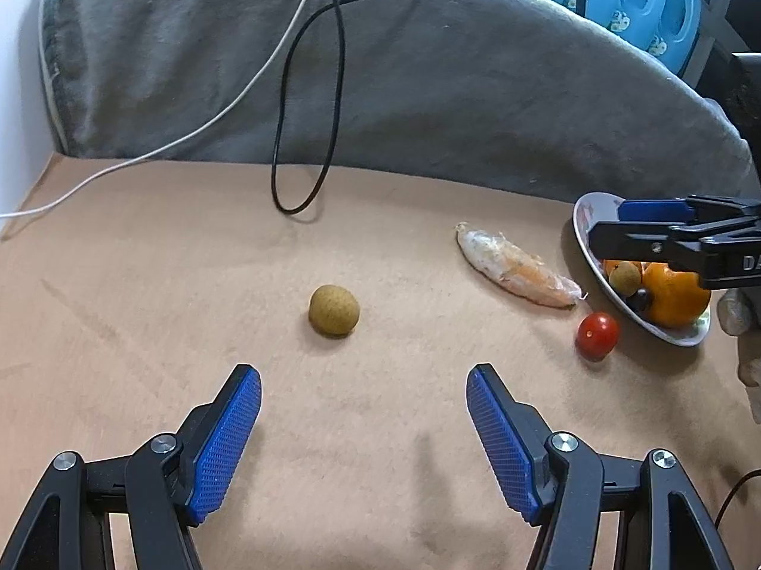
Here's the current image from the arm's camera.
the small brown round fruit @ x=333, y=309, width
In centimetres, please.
about 2.6 centimetres
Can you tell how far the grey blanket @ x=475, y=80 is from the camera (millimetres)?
about 249 millimetres
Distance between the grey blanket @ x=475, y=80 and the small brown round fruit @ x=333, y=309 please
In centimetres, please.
about 20.8 centimetres
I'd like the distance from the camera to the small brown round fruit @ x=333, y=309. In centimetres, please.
about 18.5 centimetres
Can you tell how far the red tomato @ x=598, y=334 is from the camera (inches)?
about 8.0 inches
